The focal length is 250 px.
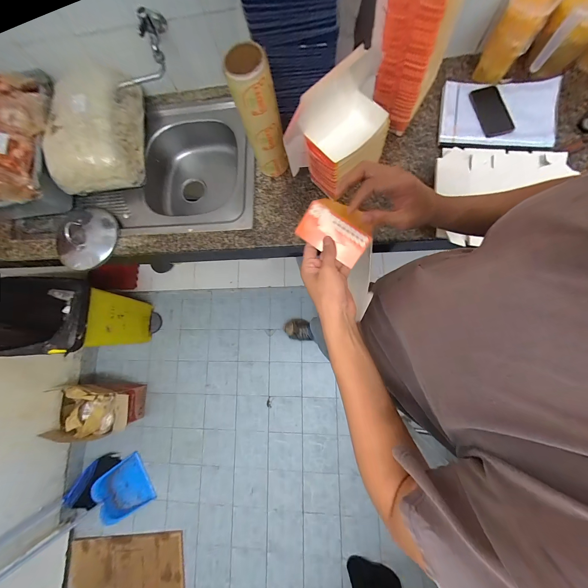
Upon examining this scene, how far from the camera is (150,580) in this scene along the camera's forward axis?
134.8 cm

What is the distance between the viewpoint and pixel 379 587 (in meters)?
1.27

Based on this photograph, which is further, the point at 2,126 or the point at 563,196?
the point at 2,126

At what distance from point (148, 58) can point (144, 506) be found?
2.05 metres

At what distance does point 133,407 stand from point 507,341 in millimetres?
1751

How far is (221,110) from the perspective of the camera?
842 mm

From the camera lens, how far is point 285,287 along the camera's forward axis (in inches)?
61.22

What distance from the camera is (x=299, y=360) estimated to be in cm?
150.9

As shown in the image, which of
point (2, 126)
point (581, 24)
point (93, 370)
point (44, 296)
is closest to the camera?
point (581, 24)

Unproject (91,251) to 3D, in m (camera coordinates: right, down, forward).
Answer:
(-0.651, -0.137, 0.807)

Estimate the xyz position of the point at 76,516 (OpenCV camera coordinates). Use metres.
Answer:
(-1.216, 1.247, 1.405)

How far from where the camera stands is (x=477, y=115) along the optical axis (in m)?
0.72

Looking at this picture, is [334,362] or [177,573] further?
[177,573]

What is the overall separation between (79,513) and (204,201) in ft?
6.12

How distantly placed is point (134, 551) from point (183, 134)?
2092 mm

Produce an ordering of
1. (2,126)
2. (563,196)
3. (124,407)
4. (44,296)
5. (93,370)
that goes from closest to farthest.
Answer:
(563,196), (2,126), (44,296), (124,407), (93,370)

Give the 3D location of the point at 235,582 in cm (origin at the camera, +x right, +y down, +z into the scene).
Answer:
(-30.3, 149.8, 130.4)

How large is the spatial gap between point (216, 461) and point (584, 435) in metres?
1.72

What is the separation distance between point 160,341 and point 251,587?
1.40 m

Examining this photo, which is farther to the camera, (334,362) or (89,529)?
(89,529)

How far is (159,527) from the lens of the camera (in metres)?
1.41

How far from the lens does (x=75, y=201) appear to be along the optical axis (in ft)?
2.70

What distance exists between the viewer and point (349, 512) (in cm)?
134.8
